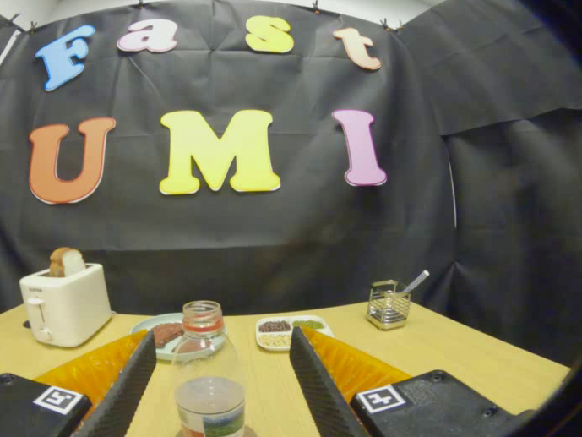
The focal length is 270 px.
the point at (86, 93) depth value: 620 millimetres
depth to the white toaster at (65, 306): 347 millimetres
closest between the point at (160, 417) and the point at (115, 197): the point at (160, 417)
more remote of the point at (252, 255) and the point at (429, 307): the point at (429, 307)
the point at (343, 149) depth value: 848 millimetres
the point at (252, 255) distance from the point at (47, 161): 734 millimetres
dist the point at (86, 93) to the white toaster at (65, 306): 782 millimetres
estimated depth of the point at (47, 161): 571 millimetres
